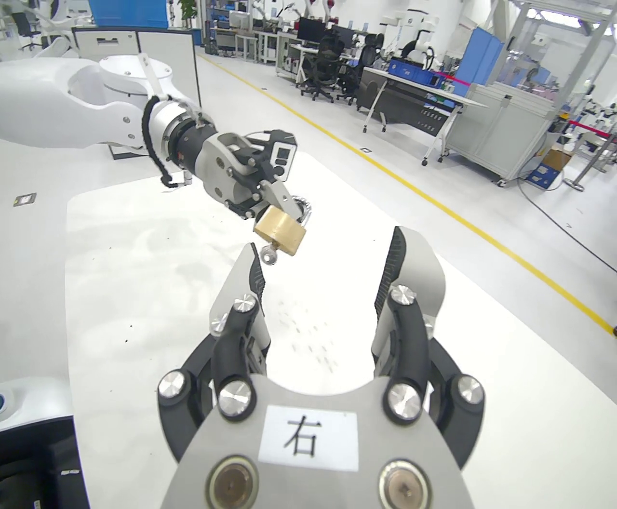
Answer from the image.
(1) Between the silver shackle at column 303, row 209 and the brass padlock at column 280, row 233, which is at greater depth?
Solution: the silver shackle
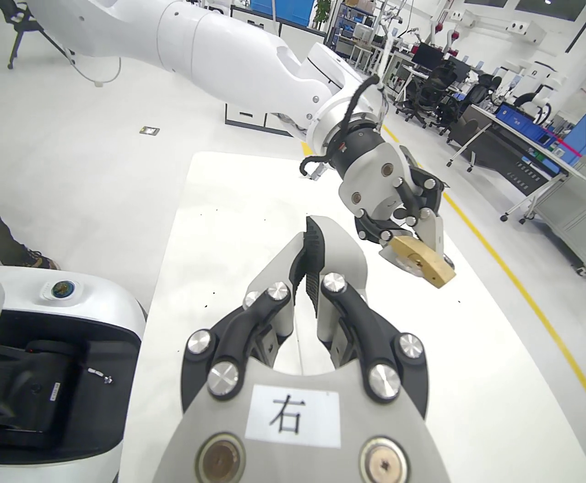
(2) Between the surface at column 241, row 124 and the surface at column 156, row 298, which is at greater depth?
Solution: the surface at column 241, row 124
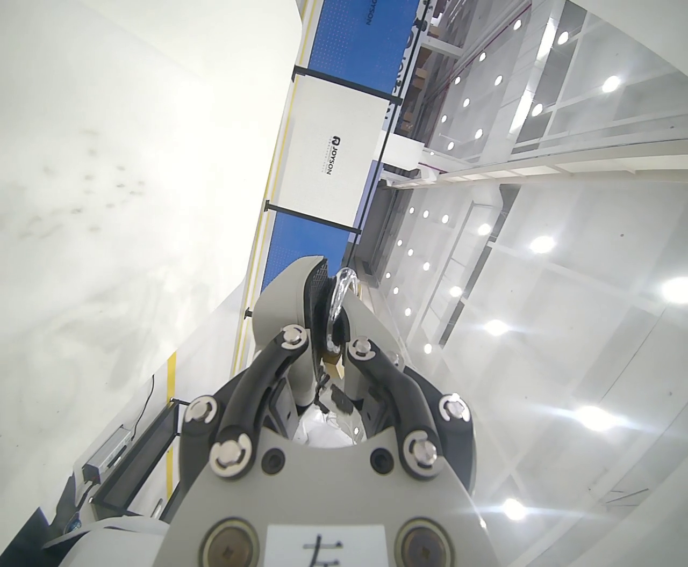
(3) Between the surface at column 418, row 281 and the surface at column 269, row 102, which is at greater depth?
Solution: the surface at column 418, row 281
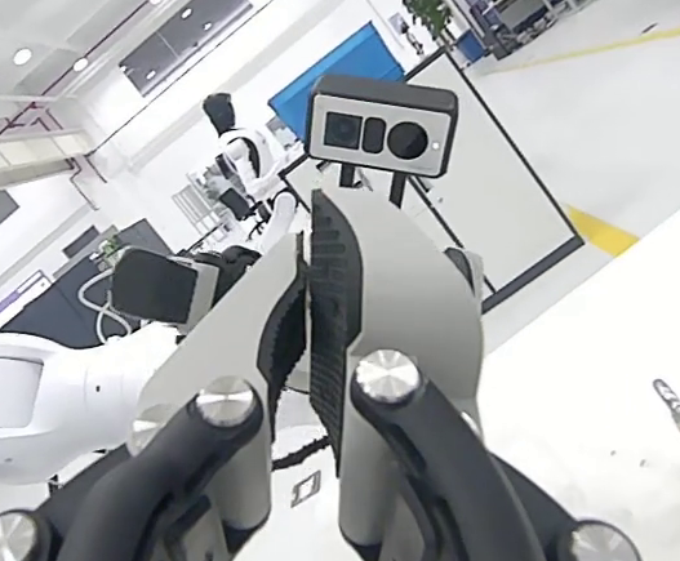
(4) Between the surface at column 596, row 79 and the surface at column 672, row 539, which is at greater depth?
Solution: the surface at column 596, row 79
